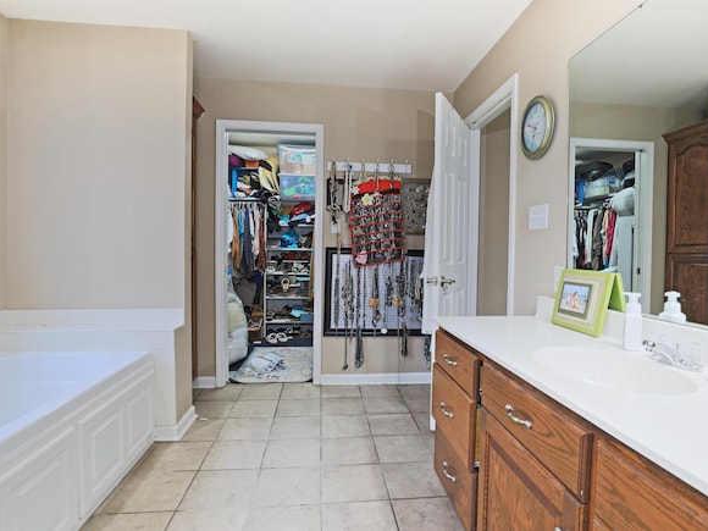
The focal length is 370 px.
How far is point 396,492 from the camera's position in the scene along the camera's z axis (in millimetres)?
1817

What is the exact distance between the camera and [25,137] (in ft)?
7.80

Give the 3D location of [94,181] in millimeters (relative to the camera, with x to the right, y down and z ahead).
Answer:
(-1627, -529, 2418)

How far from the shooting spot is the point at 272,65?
2.88 m

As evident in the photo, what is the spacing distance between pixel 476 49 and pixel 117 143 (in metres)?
2.43

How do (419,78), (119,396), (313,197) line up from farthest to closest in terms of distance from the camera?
(313,197), (419,78), (119,396)

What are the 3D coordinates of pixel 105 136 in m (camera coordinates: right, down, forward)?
(-1.56, -0.81, 2.41)

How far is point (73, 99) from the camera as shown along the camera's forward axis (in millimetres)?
2397

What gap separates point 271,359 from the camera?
393 centimetres

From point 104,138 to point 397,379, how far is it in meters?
2.81

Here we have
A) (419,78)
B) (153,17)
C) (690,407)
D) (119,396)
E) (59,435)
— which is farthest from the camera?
(419,78)

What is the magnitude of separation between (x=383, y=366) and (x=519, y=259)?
1675mm

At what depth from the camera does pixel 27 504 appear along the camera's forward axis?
131cm

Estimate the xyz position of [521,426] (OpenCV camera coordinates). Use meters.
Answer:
(0.47, 0.45, 1.02)

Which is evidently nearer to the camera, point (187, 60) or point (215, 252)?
point (187, 60)

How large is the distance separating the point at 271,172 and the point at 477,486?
3.98 m

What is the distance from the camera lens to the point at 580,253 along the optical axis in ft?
5.30

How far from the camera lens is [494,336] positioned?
1404mm

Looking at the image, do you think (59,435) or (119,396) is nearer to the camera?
(59,435)

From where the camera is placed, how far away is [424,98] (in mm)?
3267

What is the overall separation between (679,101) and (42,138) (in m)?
3.21

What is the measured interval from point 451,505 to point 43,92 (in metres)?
3.27

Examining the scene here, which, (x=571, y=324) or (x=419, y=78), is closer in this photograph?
(x=571, y=324)
